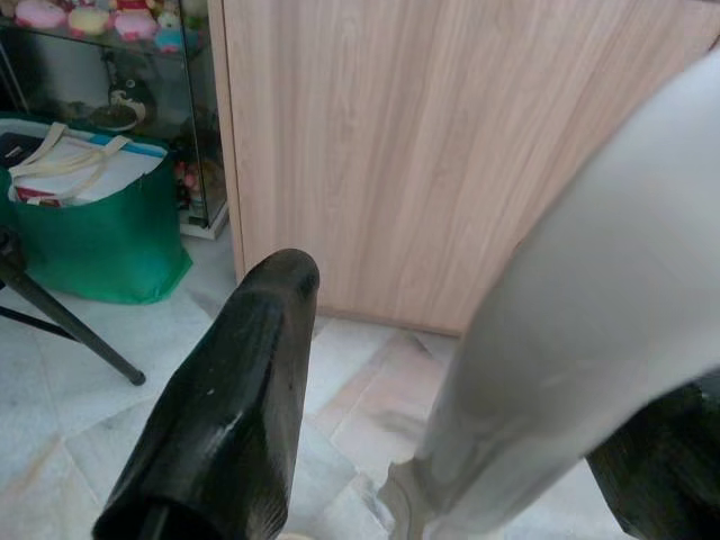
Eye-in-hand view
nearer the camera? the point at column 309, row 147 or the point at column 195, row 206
That would be the point at column 309, row 147.
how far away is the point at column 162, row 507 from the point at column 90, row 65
Around 112.7 centimetres.
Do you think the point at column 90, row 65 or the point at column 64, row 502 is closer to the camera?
The point at column 64, row 502 is the nearer one.
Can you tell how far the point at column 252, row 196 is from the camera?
I'd say 72.2 centimetres.
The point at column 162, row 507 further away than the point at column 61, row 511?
Nope
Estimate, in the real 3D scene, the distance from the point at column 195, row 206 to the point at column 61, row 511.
~62.5 centimetres
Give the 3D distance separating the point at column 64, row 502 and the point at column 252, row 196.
I'd say 54.6 centimetres.
